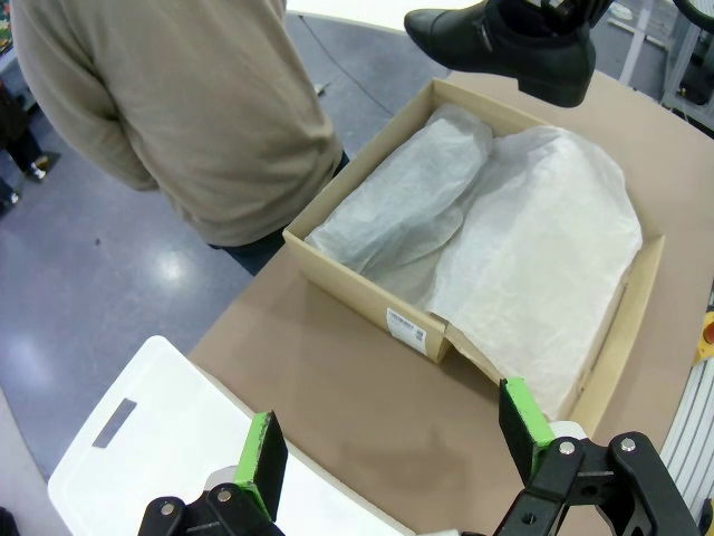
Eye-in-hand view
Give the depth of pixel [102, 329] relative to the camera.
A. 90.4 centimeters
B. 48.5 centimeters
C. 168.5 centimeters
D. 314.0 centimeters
C.
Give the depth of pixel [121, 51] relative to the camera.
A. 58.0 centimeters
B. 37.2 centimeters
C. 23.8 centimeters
B.
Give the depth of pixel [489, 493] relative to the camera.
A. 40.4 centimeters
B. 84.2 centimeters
A.
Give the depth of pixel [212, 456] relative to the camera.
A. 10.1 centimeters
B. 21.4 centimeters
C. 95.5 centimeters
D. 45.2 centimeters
D.
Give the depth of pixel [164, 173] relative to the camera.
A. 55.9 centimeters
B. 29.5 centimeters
A.
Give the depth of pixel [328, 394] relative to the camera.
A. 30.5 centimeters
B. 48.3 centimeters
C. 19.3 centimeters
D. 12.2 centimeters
B.
